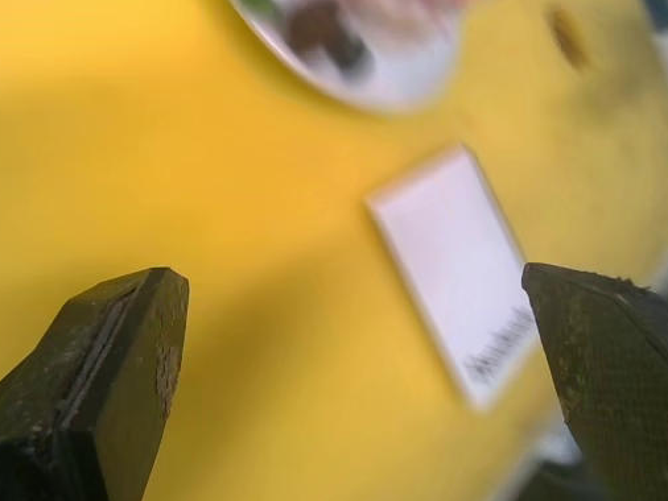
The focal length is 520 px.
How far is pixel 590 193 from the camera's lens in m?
0.29

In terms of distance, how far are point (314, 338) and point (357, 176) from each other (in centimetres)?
5.9

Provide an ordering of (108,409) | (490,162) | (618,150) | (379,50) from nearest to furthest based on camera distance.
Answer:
(108,409), (379,50), (490,162), (618,150)

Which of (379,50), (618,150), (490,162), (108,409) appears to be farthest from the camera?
(618,150)

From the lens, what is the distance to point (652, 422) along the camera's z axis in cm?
6.8

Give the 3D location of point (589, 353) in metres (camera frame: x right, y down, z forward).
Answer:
(0.039, 0.016, 0.082)

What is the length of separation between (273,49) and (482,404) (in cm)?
14.4

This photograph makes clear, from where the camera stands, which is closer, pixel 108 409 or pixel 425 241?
pixel 108 409

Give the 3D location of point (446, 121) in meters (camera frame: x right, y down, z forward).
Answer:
(0.047, -0.054, 0.221)

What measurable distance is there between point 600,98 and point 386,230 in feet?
0.73

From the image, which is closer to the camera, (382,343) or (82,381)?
(82,381)

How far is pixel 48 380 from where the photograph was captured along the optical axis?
0.201 feet

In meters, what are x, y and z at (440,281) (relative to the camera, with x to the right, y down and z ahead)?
(0.039, 0.012, 0.196)

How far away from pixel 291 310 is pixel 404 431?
0.06 meters

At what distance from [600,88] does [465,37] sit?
134 mm

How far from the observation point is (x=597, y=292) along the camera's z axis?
0.264 ft

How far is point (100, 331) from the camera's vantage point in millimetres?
68

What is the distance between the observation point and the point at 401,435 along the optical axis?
0.569 feet

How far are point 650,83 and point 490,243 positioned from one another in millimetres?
260

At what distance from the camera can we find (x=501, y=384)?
20.7cm

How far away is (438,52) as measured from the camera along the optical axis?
202mm

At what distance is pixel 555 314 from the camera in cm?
9.3

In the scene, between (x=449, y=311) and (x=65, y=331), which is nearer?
(x=65, y=331)
